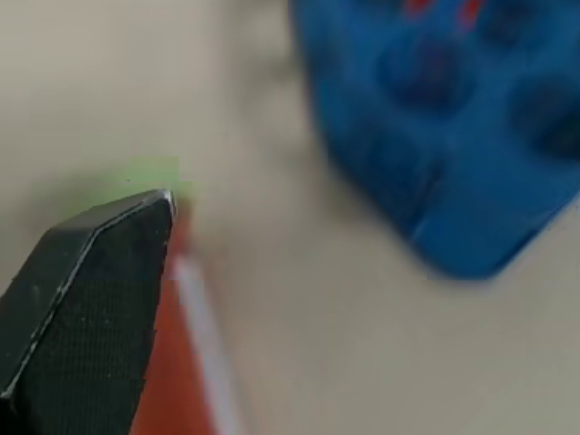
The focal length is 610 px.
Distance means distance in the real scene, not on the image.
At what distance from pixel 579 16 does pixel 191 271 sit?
0.468 ft

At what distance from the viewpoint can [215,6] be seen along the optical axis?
0.219 m

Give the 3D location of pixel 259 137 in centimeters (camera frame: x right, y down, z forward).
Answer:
(-1.0, -2.6, 20.0)

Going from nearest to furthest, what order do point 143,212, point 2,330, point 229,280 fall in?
1. point 2,330
2. point 143,212
3. point 229,280

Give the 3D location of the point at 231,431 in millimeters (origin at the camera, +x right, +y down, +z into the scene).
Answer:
(-15, 54, 161)

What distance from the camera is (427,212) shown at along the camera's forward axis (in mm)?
183

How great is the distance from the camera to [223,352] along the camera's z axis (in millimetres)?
170

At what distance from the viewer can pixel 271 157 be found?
0.197m

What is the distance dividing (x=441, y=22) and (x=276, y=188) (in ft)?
0.235

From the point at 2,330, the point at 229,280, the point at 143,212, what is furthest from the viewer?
the point at 229,280

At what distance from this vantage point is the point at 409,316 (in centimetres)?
17.9

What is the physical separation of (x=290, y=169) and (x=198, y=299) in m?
0.050

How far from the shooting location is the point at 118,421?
0.264 feet

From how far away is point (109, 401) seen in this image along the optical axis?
0.078 metres

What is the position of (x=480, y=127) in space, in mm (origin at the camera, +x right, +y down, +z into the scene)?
(51, -24, 159)

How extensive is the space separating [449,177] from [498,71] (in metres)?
0.038

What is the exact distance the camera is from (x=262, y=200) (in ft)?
0.624

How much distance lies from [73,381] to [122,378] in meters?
0.014

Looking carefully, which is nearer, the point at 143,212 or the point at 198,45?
the point at 143,212

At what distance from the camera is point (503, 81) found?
0.169 meters

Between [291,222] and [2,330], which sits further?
[291,222]
